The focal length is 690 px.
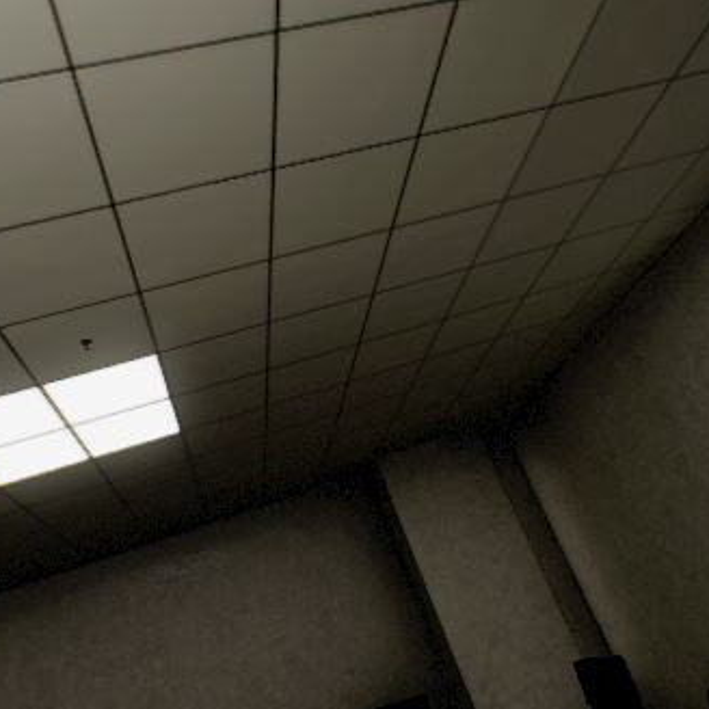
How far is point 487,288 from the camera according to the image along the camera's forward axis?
3629 mm

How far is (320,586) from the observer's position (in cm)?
585

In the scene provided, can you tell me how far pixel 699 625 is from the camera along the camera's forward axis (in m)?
4.71

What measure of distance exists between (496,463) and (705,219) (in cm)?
332

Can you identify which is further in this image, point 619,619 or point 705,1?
point 619,619

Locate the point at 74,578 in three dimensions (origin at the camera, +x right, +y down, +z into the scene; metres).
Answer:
(-2.36, 1.89, 5.62)

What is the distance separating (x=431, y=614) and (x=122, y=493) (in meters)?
2.77

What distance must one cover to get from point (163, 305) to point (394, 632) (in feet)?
13.7

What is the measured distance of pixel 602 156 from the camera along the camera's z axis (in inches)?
113

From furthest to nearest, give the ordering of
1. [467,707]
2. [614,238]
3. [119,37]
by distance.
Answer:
[467,707]
[614,238]
[119,37]

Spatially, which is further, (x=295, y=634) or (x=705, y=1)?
(x=295, y=634)

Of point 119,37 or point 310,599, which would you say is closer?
point 119,37

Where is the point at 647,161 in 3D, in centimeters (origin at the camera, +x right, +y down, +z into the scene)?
(124, -82, 305)

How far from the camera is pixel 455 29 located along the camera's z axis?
1961mm

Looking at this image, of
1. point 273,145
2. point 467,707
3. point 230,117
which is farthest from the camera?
point 467,707

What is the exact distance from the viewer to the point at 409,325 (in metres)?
3.68

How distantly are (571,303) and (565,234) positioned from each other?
3.27 ft

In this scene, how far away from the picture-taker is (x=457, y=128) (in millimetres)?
2357

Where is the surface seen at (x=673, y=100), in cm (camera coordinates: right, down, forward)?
(119, -95, 271)

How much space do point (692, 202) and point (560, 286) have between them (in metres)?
0.76

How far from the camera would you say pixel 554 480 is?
19.8 feet

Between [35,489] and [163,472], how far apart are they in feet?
2.57

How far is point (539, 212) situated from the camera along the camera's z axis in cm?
310
